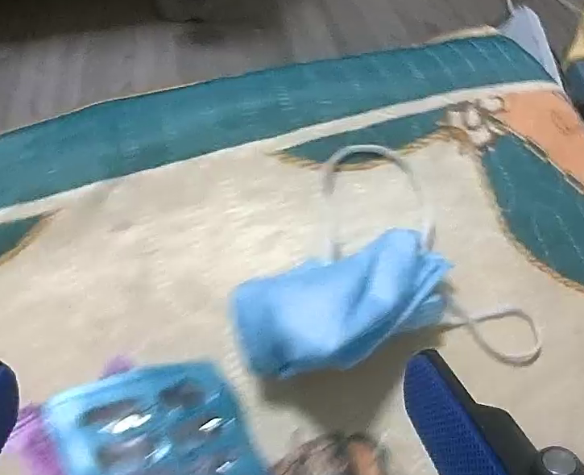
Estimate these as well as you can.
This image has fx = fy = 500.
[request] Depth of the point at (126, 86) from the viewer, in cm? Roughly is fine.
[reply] 55
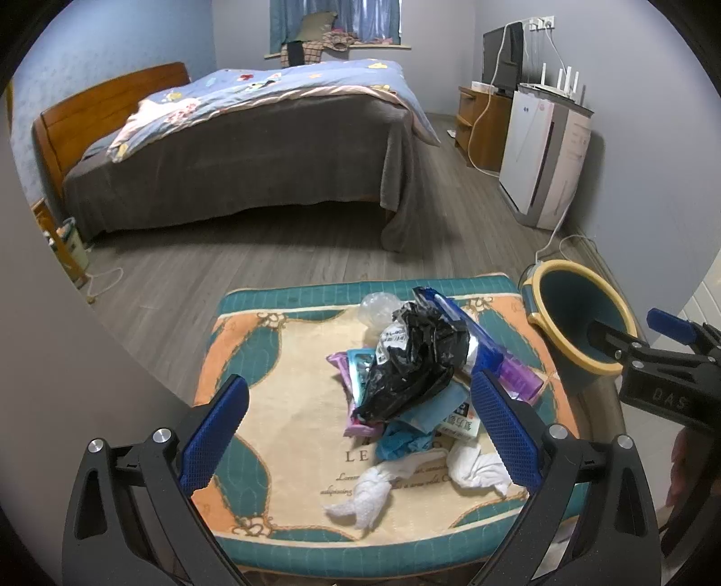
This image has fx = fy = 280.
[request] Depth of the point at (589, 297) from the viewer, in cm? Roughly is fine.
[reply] 45
